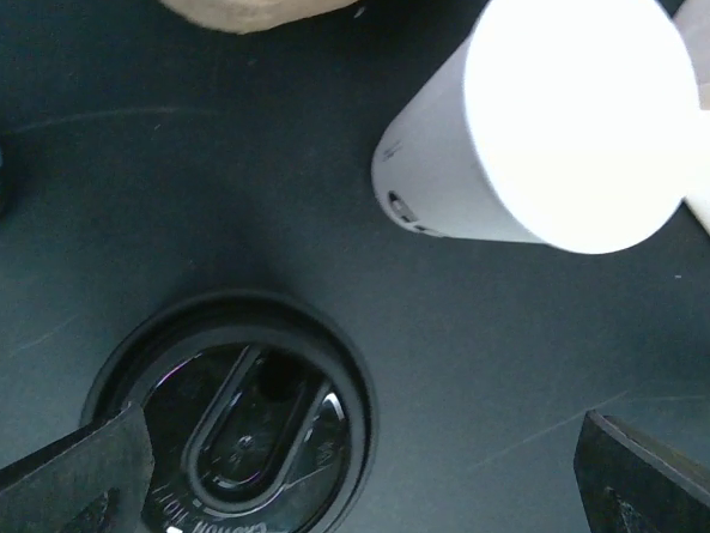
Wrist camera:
The spot at (110, 47) sits 19.8 cm from the camera.
The range offset of the spot at (595, 406) beyond the spot at (310, 256) is 5.6 cm.
From the lens, the spot at (80, 25) is about 19.5 cm away.
